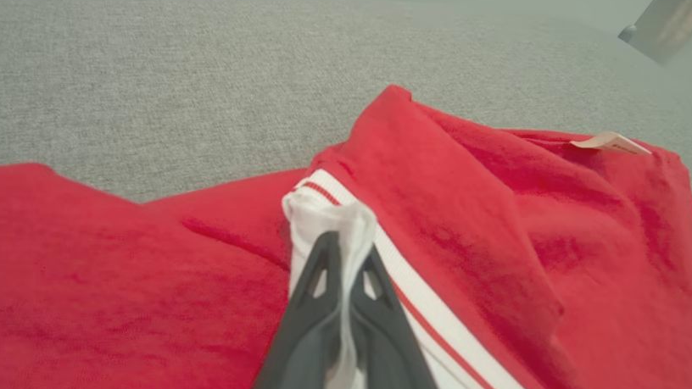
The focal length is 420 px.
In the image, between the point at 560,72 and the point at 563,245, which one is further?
the point at 560,72

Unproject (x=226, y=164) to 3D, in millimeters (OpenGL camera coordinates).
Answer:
(-52, 13, -179)

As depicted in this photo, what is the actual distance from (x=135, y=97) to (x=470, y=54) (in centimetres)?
24.6

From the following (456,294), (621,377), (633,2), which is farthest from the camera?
(633,2)

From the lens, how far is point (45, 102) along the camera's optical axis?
0.177 metres

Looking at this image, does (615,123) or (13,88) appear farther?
(615,123)

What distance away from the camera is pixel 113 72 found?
203 mm

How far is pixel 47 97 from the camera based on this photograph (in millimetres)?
180

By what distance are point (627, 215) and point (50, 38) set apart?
31.8cm

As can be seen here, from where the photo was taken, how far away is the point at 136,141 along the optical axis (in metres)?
0.176

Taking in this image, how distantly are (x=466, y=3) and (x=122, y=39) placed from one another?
76.6 centimetres

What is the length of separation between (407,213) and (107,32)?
7.93 inches

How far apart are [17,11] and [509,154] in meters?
0.276

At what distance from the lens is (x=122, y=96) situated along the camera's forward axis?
0.193 metres

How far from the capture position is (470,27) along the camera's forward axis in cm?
38.2

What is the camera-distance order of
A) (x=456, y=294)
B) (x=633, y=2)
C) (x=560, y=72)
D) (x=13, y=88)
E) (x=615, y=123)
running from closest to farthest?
(x=456, y=294) → (x=13, y=88) → (x=615, y=123) → (x=560, y=72) → (x=633, y=2)

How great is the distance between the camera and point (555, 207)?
20.9cm

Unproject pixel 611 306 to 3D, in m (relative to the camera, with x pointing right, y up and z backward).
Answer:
(0.117, -0.049, -0.181)

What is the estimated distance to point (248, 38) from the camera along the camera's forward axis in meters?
0.261

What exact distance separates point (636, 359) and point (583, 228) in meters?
0.062

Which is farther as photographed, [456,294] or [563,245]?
[563,245]

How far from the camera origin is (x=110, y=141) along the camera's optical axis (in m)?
0.172

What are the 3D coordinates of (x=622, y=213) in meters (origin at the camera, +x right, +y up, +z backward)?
(0.147, -0.010, -0.224)
